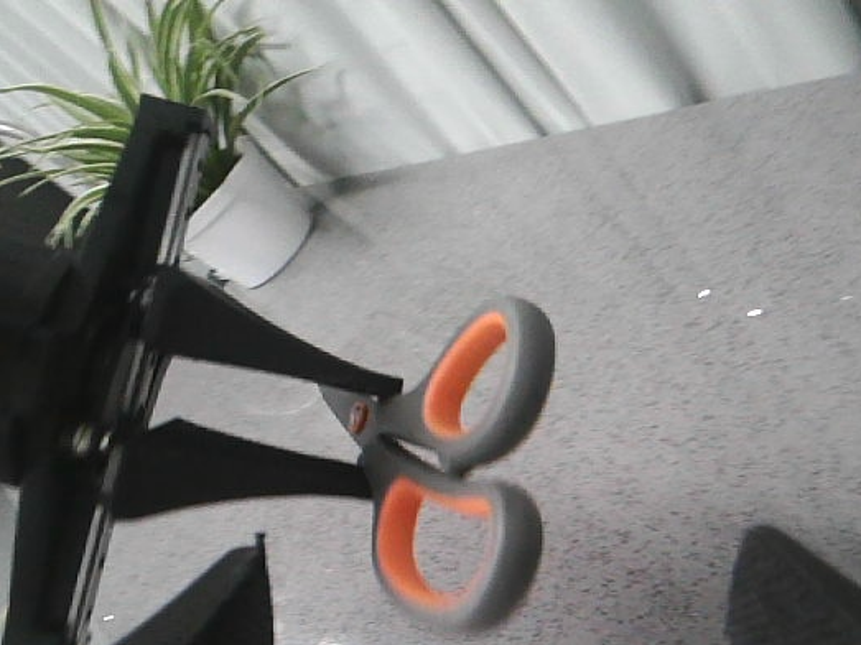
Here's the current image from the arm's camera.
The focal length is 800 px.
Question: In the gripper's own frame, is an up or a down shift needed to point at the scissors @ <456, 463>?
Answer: down

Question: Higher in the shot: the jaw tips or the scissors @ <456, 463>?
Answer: the scissors @ <456, 463>

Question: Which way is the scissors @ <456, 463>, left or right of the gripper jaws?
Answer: left

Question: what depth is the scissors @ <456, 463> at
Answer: 20.5 centimeters

